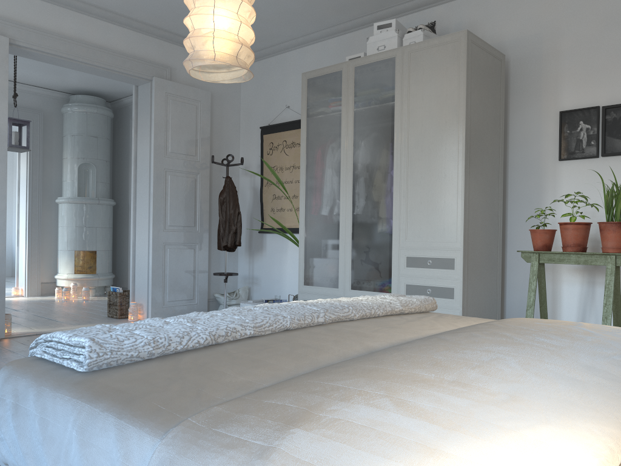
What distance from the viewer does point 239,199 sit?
6.01 m

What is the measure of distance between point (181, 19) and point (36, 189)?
12.1 ft

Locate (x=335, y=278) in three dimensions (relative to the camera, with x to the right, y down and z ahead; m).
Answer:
(0.30, 0.43, 6.51)

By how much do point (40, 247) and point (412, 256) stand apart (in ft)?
18.6

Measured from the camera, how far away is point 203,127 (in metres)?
5.53

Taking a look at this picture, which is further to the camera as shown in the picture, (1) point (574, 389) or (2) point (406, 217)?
(2) point (406, 217)

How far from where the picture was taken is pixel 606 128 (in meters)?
3.54

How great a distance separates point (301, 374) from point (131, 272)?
4.61 metres

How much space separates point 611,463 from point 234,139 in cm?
562

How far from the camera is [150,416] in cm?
88

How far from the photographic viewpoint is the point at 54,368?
1.17m

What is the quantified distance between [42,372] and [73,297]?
21.0 ft

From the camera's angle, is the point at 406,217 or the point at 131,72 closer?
the point at 406,217

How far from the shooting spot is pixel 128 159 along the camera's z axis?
7.78 m

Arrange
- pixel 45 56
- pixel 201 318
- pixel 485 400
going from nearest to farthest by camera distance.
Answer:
pixel 485 400
pixel 201 318
pixel 45 56

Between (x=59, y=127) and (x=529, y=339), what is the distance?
7736mm

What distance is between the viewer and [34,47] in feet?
14.3

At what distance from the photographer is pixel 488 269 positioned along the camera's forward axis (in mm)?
3729

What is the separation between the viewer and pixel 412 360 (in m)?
0.99

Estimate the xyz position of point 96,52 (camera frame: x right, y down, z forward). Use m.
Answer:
(-1.88, -1.67, 4.73)

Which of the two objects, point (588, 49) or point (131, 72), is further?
point (131, 72)

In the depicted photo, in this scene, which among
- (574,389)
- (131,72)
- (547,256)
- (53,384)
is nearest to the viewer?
(574,389)

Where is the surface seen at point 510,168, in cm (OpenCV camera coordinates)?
(148, -55, 397)
